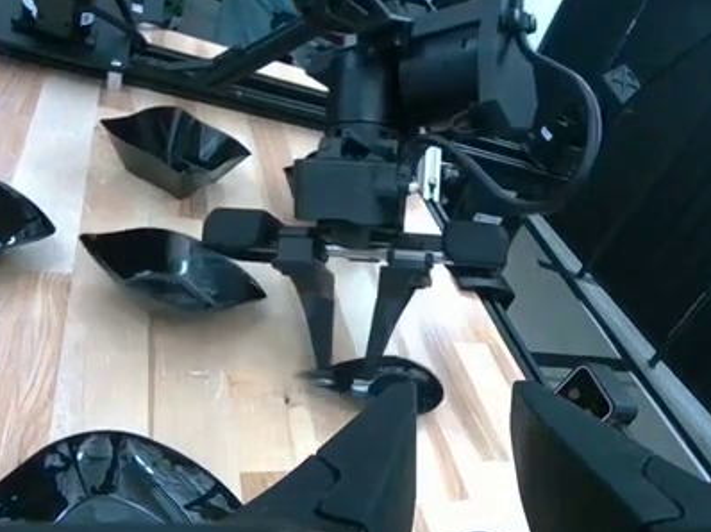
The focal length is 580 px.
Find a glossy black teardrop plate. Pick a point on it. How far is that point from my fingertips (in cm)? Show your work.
Where the fingertips would meet: pixel (468, 412), depth ≈ 11.0 cm
Glossy black teardrop plate: pixel (158, 261), depth ≈ 35.8 cm
Forward = object depth − fingertip depth = 35.8 − 11.0 = 24.8 cm
Right of the fingertips ≈ -16.9 cm
Down from the fingertips ≈ -5.0 cm
Total distance = √(forward² + right² + down²) = √(24.8² + (-16.9)² + (-5.0)²) = 30.4 cm
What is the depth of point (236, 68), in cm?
59.2
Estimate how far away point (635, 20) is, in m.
2.408
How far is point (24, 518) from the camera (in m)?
0.226
